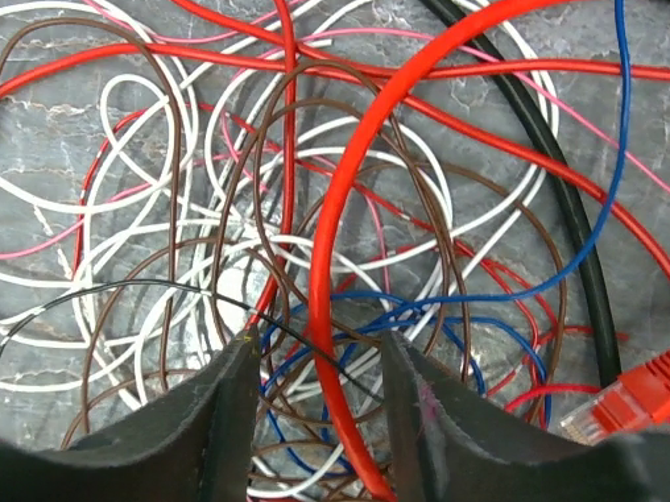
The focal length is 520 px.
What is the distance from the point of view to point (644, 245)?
15.3 cm

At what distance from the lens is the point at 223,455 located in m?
0.09

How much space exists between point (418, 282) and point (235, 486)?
8.1 centimetres

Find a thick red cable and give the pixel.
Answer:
(325, 235)

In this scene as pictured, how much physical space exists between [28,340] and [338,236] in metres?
0.11

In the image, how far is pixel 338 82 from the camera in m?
0.16

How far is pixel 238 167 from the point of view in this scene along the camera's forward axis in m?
0.14

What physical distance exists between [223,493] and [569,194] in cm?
12.2

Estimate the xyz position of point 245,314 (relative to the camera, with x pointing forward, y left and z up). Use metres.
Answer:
(0.159, 0.028, -0.020)

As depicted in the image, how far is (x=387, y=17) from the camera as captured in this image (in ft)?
0.52

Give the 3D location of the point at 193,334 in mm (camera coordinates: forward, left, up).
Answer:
(163, 45, -27)

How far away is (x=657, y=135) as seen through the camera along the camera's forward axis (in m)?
0.15

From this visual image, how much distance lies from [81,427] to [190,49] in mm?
131

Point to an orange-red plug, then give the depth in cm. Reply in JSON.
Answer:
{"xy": [633, 395], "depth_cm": 13.6}

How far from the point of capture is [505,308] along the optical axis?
0.512 feet

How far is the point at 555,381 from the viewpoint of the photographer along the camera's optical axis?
6.17 inches

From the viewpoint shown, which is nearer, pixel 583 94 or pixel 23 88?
pixel 583 94

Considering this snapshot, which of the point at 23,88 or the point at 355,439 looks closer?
the point at 355,439
